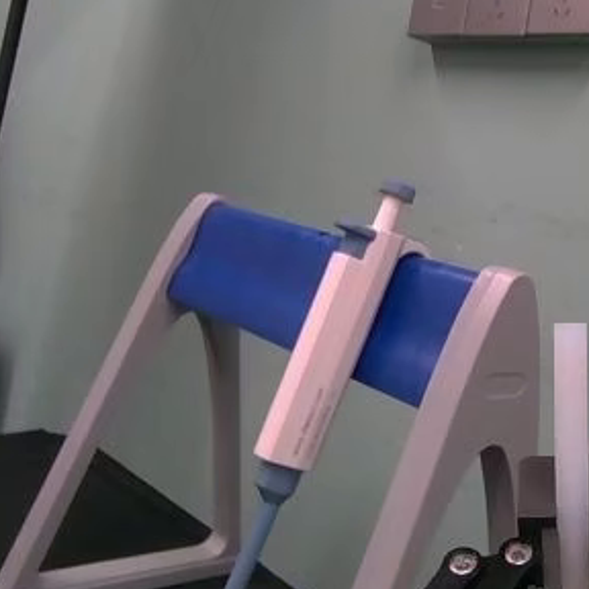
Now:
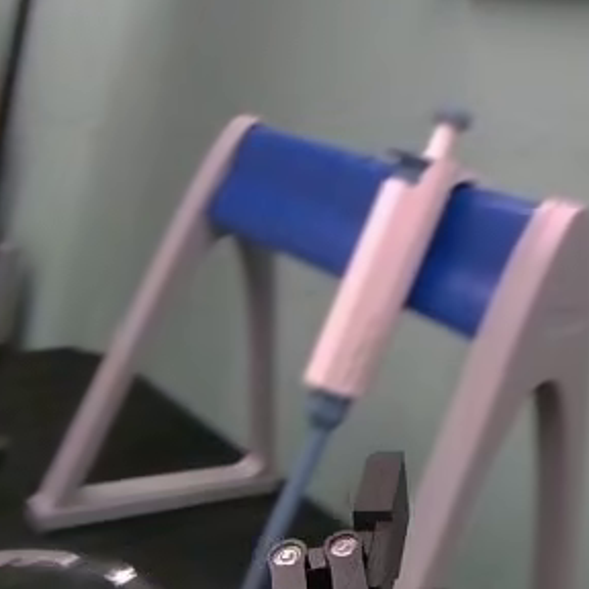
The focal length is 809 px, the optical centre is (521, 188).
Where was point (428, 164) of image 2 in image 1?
[372, 237]
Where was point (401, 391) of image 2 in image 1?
[376, 465]
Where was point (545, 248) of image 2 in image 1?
[483, 315]
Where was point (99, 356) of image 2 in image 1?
[62, 439]
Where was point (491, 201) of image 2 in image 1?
[437, 271]
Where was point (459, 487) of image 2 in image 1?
[402, 556]
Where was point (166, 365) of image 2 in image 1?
[131, 445]
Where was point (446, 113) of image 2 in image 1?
[391, 186]
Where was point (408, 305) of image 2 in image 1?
[355, 376]
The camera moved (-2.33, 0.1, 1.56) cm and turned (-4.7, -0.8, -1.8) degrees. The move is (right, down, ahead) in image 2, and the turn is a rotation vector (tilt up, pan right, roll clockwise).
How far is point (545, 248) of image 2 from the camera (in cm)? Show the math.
In image 1: (483, 315)
Lens distortion: small
Without the rotation = (483, 315) rotated by (4.7, 0.8, 1.8) degrees = (492, 247)
Shift in x = 492 - 545 = -53 px
Pixels from centre = 492 - 521 = -29 px
Depth = (focal length × move right - pixels from centre × move ahead) / shift = (809 × (-2.33) - (-29) × 1.56) / (-53) = (-1884.97 - (-45.24)) / (-53) = -1839.73 / (-53) = 34.7 cm
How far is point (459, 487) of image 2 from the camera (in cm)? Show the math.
In image 1: (402, 556)
Lens distortion: small
Without the rotation = (402, 556) rotated by (4.7, 0.8, 1.8) degrees = (407, 474)
Shift in x = 407 - 459 = -52 px
Pixels from centre = 407 - 521 = -114 px
Depth = (focal length × move right - pixels from centre × move ahead) / shift = (809 × (-2.33) - (-114) × 1.56) / (-52) = (-1884.97 - (-177.84)) / (-52) = -1707.13 / (-52) = 32.8 cm
